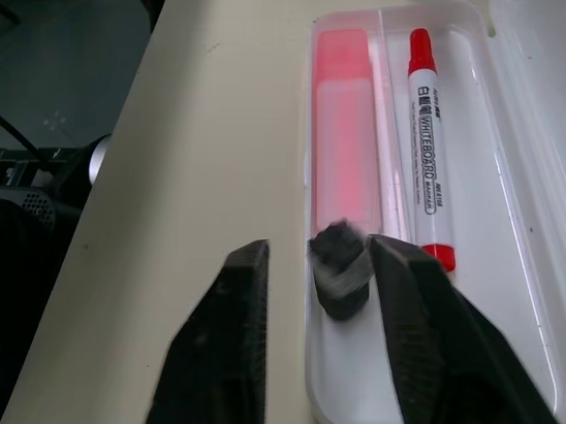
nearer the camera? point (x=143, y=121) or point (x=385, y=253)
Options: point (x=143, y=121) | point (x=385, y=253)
point (x=385, y=253)
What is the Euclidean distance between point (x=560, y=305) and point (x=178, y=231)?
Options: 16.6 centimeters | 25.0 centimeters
16.6 centimeters
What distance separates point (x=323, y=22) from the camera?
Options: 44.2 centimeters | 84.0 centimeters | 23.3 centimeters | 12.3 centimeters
23.3 centimeters
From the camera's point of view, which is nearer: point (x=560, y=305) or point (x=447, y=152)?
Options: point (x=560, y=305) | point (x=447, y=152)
point (x=560, y=305)
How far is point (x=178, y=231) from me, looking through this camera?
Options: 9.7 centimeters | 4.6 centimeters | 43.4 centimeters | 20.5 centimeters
20.5 centimeters
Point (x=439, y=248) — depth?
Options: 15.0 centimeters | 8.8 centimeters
15.0 centimeters
